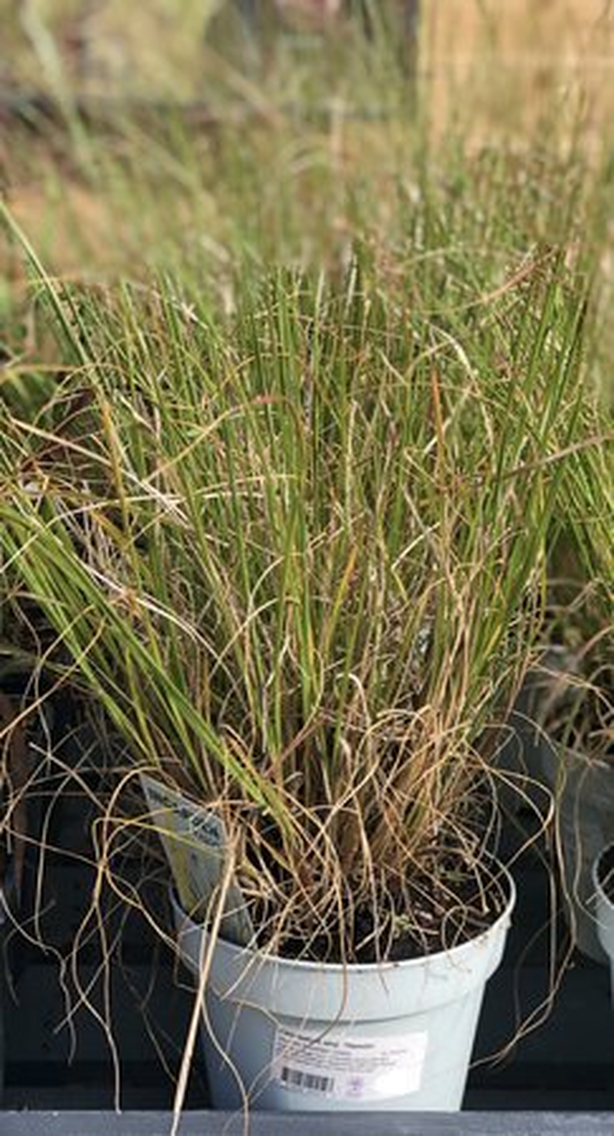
The white plant tag near (198, 857) appears at a camera distance of 5 feet.
The difference in camera distance, pixel (529, 874) minus the pot rim near (355, 965), is 1 foot.
The z-distance from the camera to the plant pot near (339, 1026) is 4 feet.
Seen from the camera, pixel (387, 975) lies at a depth of 4 feet.
The distance between the lens and pixel (357, 703) is 5 feet.
